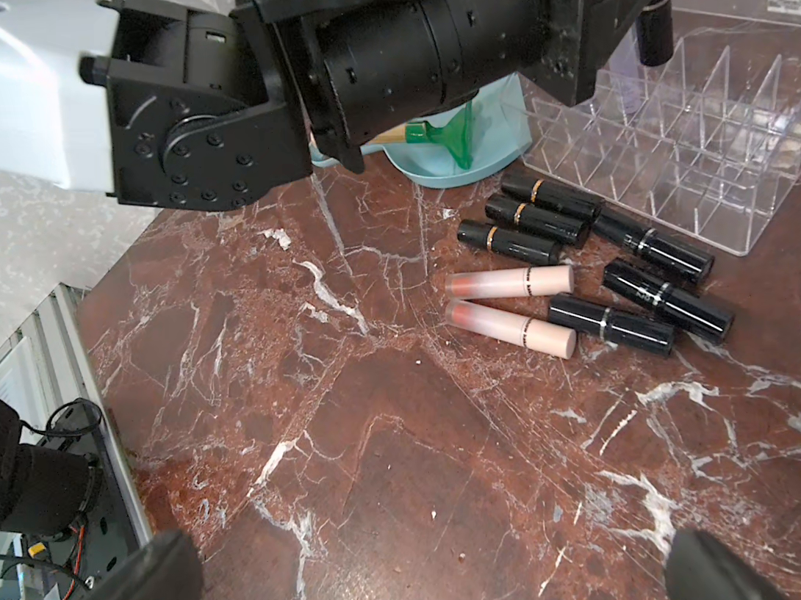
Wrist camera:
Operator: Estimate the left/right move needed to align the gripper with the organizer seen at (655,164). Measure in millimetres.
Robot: 160 millimetres to the right or so.
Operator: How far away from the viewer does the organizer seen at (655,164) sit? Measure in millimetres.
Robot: The camera is 360 millimetres from the organizer seen at (655,164).
